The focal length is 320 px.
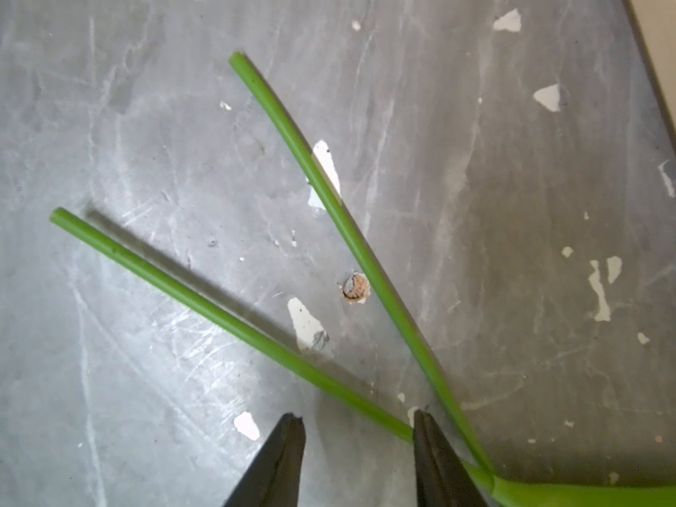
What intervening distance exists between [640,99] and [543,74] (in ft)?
0.136

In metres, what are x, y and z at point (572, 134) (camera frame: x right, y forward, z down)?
(0.088, 0.115, -0.041)

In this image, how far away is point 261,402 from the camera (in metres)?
0.113

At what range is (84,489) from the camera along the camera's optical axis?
11.1 centimetres

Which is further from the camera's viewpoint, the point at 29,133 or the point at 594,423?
the point at 594,423

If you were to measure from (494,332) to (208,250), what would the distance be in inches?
4.18

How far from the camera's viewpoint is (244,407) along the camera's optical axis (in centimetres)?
11.3

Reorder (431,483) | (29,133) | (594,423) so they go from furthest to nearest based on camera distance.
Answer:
1. (594,423)
2. (29,133)
3. (431,483)

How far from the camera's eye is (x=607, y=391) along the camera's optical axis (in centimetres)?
12.4

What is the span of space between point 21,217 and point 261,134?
0.077 metres

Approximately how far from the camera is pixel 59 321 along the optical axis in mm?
106

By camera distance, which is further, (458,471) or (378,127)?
(378,127)

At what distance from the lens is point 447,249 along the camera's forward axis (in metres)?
0.114

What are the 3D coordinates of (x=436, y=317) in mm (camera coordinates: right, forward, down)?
(36, 116, 22)

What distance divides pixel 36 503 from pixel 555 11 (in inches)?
9.35

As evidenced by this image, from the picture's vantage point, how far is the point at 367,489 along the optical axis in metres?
0.119

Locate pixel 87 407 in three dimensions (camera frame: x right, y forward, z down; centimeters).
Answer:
(-8.2, 10.8, 4.7)

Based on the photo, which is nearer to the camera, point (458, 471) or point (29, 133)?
point (458, 471)

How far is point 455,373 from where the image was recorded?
0.118m

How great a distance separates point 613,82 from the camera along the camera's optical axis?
115 millimetres

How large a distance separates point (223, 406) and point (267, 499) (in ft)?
0.150

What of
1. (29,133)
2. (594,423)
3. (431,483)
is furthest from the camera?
(594,423)
